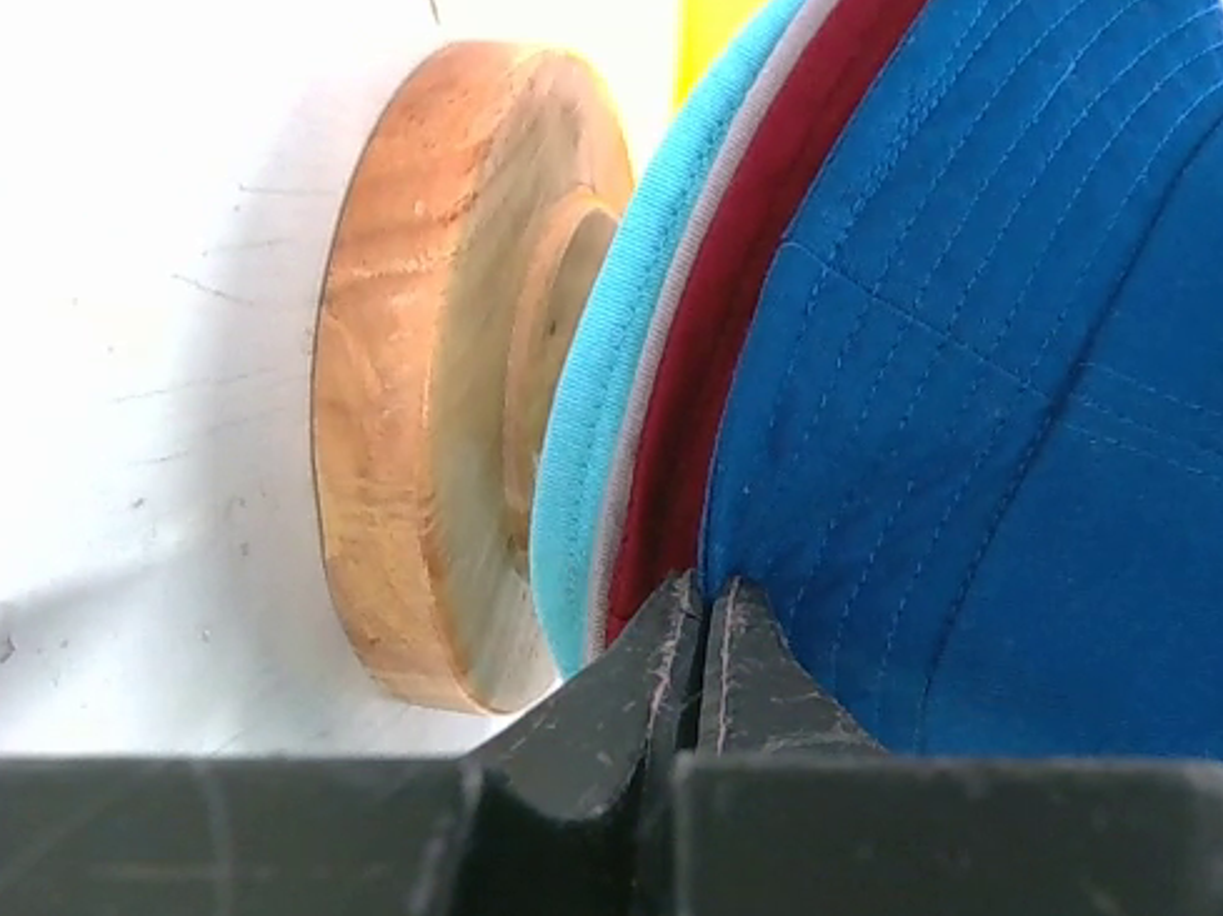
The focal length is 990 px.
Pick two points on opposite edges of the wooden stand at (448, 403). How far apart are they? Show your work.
Physical size ≈ 13.6 cm
Endpoints: (398, 696), (511, 42)
Size in the image = √((511 - 398)² + (696 - 42)²) = 664 px
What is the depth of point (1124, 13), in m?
0.170
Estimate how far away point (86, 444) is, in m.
0.120
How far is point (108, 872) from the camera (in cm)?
3.2
